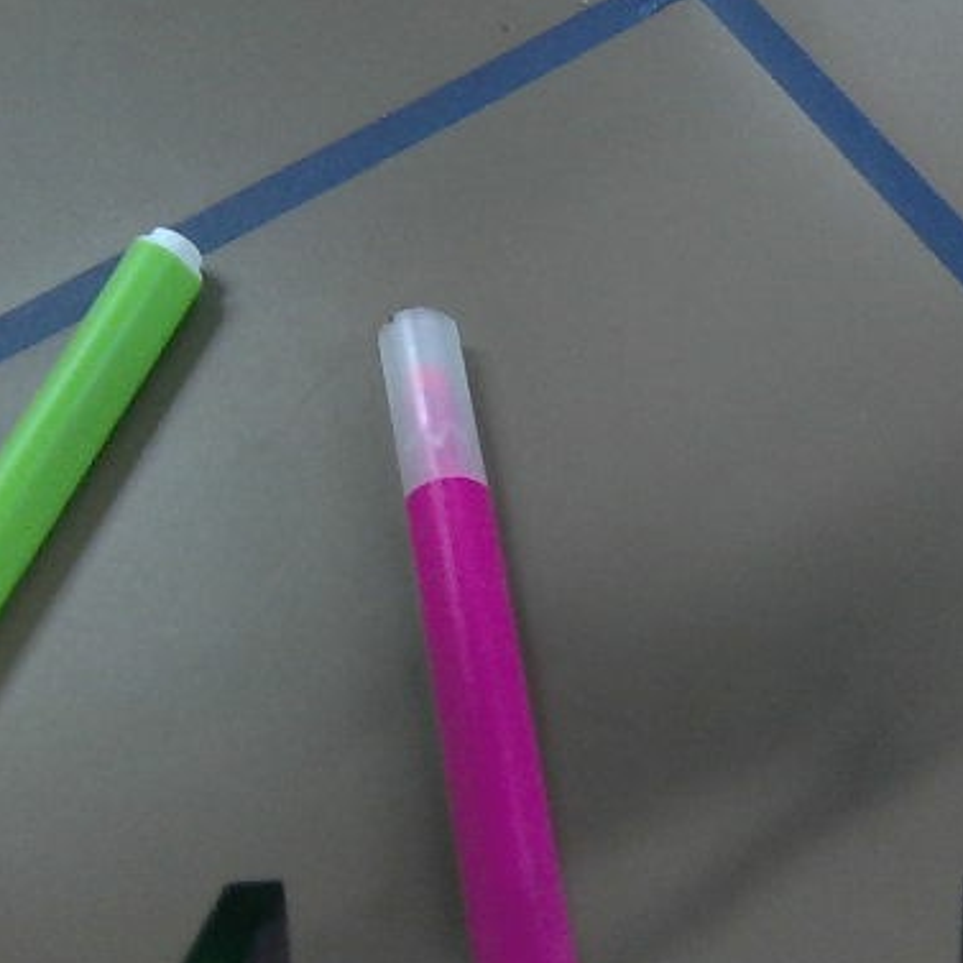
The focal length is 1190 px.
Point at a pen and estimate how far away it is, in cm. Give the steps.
Location: (489, 818)
Endpoints: (435, 704), (528, 688)
Span in the image = sqrt((528 - 435)^2 + (704 - 688)^2) = 94 px
Actual span ≈ 1.6 cm
Distance = focal length * actual span / span in the image = 1190 * 1.6 / 94 = 20.3 cm
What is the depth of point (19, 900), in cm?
20.3
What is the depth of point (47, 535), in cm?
22.2
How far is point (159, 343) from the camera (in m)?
0.232
